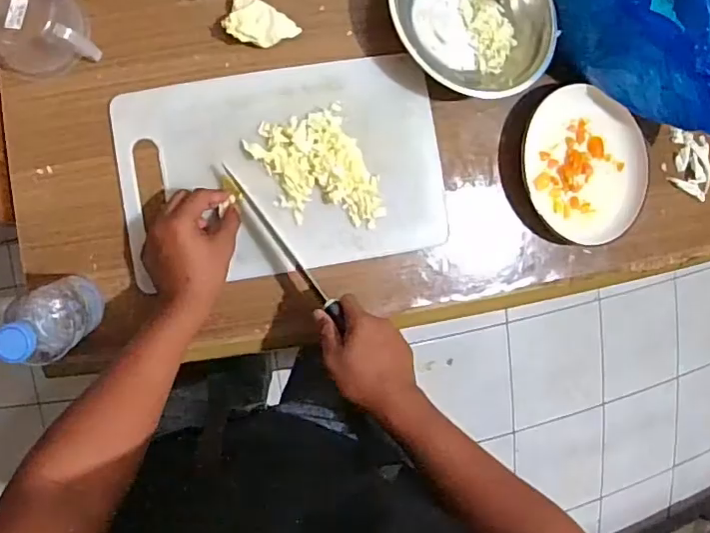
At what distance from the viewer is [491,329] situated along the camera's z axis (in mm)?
1525

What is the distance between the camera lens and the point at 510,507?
471 mm

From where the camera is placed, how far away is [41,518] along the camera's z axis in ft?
1.148

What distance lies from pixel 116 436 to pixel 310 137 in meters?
0.386

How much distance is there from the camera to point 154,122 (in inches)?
25.32

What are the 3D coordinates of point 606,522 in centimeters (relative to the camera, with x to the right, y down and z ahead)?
(80.2, 75.2, 163.8)

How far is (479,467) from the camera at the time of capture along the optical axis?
50.7 centimetres

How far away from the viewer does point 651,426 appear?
5.485ft

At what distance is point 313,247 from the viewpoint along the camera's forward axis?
2.245 feet

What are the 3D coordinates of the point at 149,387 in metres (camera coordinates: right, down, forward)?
(-0.173, 0.105, 0.499)

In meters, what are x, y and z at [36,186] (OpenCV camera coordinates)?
(-0.357, -0.091, 0.624)

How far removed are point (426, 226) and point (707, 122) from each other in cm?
37.7

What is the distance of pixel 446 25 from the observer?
718mm

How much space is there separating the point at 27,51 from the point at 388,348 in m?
0.515

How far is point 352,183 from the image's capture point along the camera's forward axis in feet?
2.244

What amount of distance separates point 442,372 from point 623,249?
77.8cm
